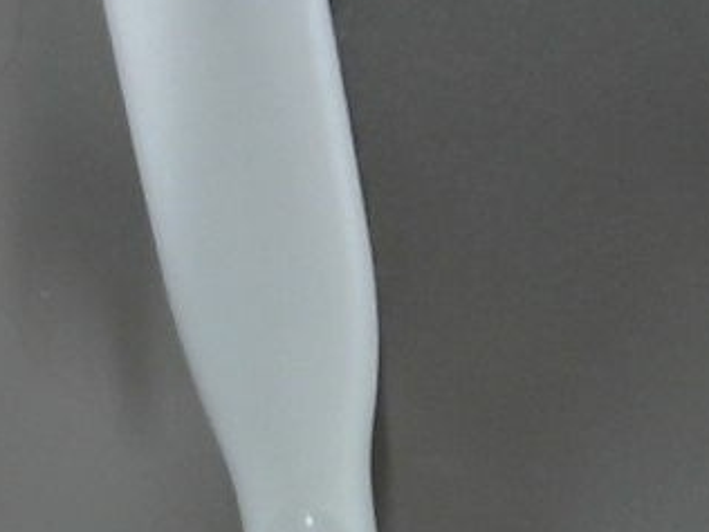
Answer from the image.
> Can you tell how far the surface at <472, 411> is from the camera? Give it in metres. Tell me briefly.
Looks like 0.240 m.
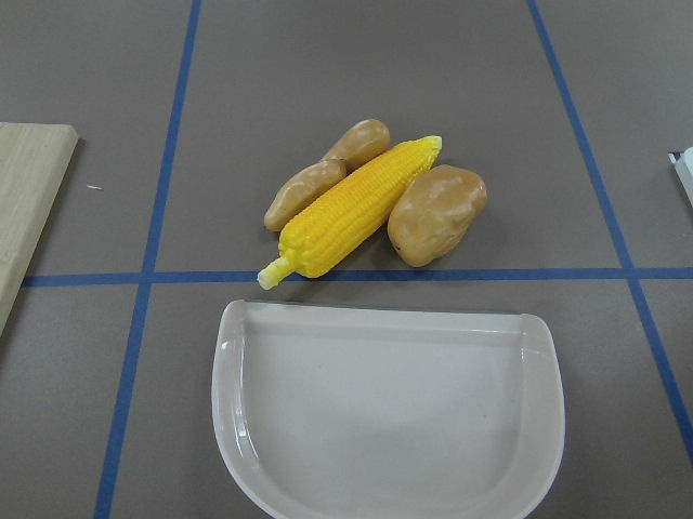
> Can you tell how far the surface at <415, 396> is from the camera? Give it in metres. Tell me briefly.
Looks like 0.360 m.
